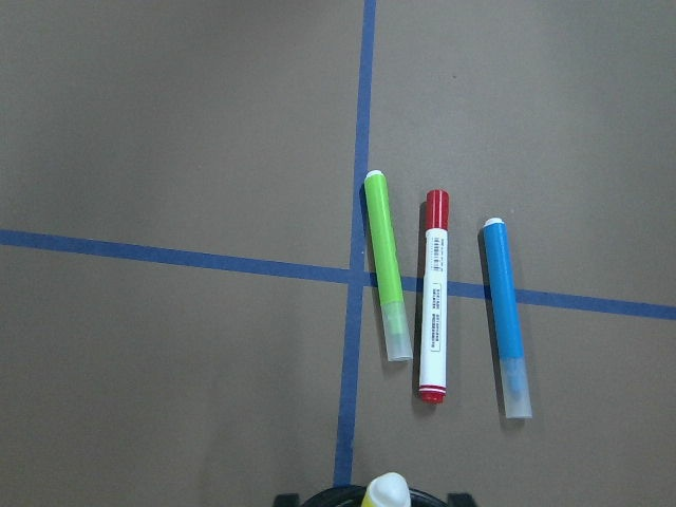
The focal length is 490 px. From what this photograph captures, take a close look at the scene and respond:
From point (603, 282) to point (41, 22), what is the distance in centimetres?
46.0

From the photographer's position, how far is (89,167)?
13.07 inches

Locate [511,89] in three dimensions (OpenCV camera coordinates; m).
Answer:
(0.143, -0.137, 0.404)

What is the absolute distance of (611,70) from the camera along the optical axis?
0.43 meters

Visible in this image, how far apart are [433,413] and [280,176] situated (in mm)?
187

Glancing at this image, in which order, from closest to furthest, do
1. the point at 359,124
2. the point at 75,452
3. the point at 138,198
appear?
the point at 75,452, the point at 138,198, the point at 359,124

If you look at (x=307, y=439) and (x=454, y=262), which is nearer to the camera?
(x=307, y=439)

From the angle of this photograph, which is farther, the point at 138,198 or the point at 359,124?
the point at 359,124

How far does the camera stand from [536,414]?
30.1 centimetres

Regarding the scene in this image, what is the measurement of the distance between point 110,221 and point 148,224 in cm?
2.4

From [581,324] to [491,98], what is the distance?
190 mm

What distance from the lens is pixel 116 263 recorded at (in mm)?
308

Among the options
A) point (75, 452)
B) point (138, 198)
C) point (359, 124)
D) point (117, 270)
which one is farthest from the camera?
point (359, 124)

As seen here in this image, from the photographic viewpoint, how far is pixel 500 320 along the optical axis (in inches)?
12.34

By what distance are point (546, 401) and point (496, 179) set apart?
0.16 meters

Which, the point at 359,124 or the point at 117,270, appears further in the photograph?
the point at 359,124

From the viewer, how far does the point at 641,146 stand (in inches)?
15.58

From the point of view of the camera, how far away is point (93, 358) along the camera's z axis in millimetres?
284

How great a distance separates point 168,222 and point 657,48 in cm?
45.2

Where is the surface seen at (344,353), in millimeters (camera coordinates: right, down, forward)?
(4, 60, 303)

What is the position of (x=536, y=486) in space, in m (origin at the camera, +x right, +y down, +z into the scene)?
(0.115, 0.135, 0.285)

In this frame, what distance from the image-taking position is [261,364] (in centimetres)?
29.4

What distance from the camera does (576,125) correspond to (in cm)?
39.7
